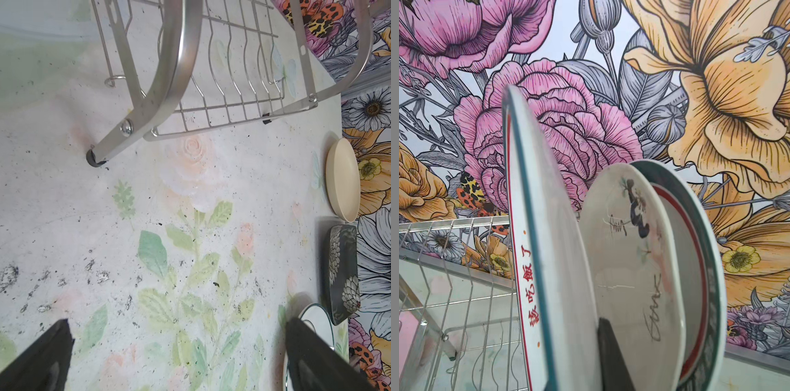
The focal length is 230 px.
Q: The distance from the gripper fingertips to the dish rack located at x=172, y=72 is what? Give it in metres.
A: 0.103 m
